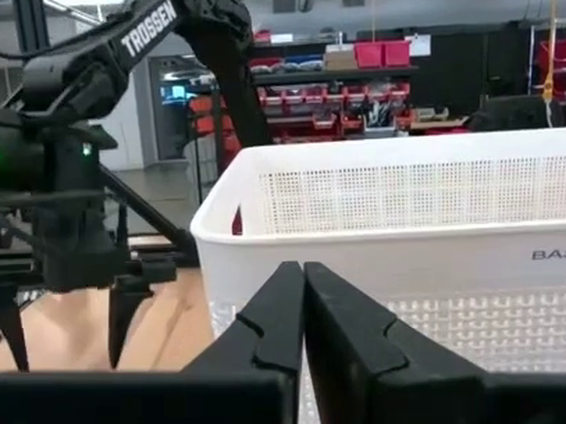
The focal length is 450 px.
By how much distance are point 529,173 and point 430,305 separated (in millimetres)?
327

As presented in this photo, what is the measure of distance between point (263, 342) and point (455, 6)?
4.55 metres

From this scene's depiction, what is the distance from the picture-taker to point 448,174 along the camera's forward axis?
424 millimetres

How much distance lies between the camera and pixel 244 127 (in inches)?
25.26

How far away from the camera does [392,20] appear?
4096mm

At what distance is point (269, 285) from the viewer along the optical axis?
9.0 centimetres

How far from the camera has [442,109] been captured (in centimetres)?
361.0

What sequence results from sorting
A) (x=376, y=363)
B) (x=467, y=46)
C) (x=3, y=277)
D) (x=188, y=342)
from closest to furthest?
1. (x=376, y=363)
2. (x=3, y=277)
3. (x=188, y=342)
4. (x=467, y=46)

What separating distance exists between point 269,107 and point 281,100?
7.4 cm

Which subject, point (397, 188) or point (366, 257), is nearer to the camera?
point (366, 257)

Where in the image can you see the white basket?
(476, 214)

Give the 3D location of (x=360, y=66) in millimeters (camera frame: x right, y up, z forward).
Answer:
(353, 670, 2082)

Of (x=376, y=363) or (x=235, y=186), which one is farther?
(x=235, y=186)

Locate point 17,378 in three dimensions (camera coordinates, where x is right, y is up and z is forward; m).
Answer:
(-0.021, -0.013, 0.034)

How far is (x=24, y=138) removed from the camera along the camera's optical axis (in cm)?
33.0

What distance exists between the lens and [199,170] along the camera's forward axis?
265.0 centimetres

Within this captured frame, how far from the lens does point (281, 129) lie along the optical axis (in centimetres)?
231.7

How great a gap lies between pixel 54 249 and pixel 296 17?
4.41 meters
